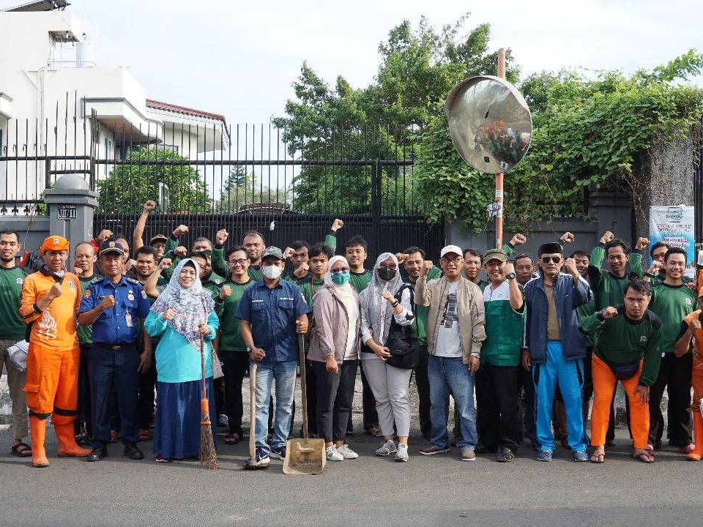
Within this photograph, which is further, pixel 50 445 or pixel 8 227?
pixel 8 227

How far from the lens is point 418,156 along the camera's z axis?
12.1 m

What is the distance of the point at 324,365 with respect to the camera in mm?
7433

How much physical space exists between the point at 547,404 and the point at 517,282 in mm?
1240

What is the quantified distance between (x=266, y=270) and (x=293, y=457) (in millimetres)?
1621

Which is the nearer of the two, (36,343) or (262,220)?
(36,343)

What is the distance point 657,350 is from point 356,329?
8.72 feet

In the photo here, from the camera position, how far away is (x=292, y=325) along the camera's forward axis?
24.6 feet

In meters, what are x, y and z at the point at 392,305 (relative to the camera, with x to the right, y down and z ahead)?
(0.37, 0.37, 7.41)

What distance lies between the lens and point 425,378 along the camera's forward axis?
8371 mm

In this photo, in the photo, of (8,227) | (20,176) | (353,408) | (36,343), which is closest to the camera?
(36,343)

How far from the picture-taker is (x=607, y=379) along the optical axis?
749 centimetres

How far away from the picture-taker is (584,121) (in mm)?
11843

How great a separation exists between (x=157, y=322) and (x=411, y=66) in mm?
21281

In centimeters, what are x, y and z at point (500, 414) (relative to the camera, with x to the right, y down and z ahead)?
(135, 137, 762)

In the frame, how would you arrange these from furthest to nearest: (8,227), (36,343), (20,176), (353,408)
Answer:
(20,176)
(8,227)
(353,408)
(36,343)

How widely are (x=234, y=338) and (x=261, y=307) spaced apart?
0.80 metres

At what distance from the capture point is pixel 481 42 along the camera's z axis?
91.0 ft

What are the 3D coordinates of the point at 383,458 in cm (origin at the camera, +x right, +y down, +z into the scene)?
(28, 175, 752)

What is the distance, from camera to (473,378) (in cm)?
767

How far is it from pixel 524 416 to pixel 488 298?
1.37 metres

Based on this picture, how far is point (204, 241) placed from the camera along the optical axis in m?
9.19
